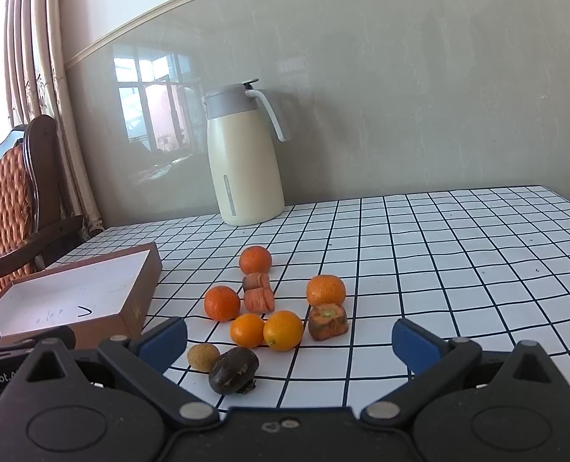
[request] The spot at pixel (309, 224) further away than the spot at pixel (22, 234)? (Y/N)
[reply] N
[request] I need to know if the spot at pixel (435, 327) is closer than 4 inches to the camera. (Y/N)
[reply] N
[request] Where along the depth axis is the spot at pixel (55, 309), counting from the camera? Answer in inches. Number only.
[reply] 15.7
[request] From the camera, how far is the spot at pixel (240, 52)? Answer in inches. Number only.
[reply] 24.6
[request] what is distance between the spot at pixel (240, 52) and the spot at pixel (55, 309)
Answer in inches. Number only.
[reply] 24.7
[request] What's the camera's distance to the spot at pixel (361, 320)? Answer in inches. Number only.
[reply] 11.2
